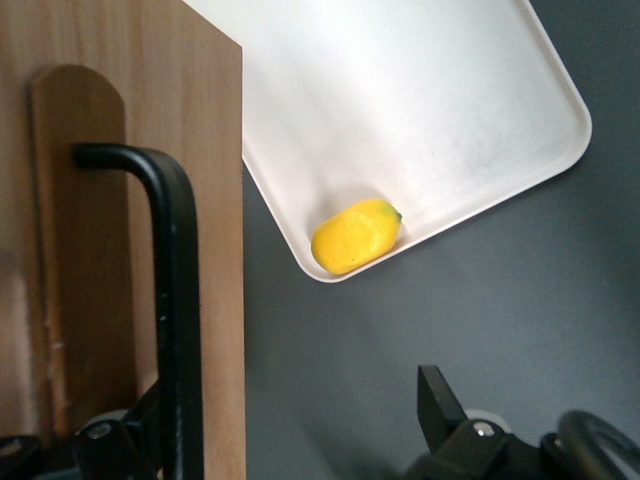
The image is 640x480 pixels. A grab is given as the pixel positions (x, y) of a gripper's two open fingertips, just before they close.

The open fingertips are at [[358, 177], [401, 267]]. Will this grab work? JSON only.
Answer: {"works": true}

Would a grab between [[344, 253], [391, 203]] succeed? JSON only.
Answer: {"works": false, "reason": "finger_hits_object"}

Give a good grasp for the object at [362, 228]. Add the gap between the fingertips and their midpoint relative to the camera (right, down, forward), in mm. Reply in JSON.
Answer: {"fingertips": [[339, 199], [378, 268]], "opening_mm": 70, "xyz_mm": [30, -6, 344]}

